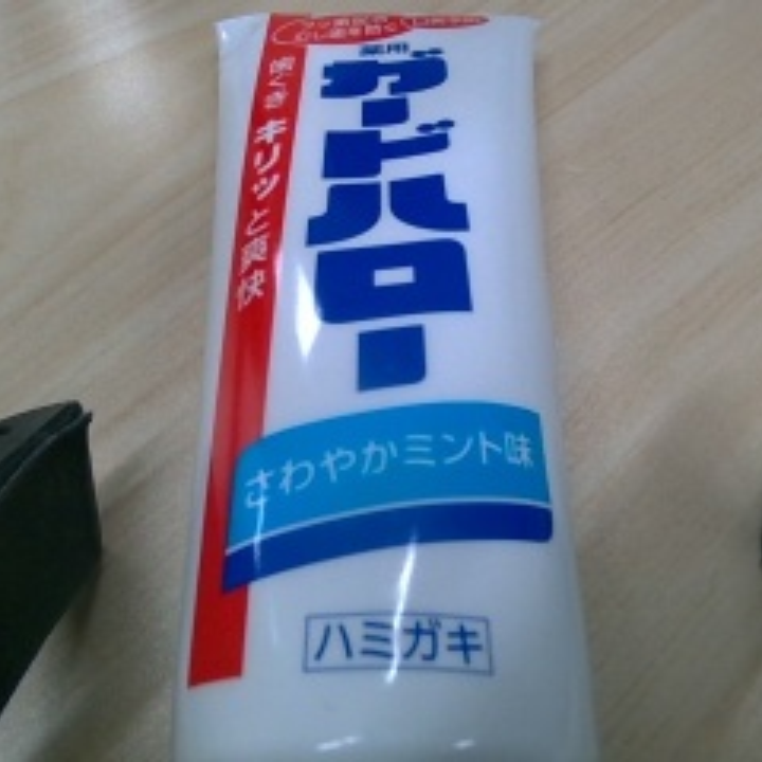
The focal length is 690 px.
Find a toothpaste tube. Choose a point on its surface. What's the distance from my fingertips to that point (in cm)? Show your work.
Where the fingertips would meet: pixel (421, 427), depth ~ 11.4 cm
Toothpaste tube: pixel (382, 642), depth ~ 6.0 cm
Forward = object depth - fingertip depth = 6.0 - 11.4 = -5.4 cm
Right of the fingertips ~ -0.8 cm
Down from the fingertips ~ 1.5 cm
Straight-line distance = sqrt(forward**2 + right**2 + down**2) = sqrt((-5.4)**2 + (-0.8)**2 + 1.5**2) = 5.7 cm
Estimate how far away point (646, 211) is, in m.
0.126
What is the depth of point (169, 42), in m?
0.145
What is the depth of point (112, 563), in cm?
9.8
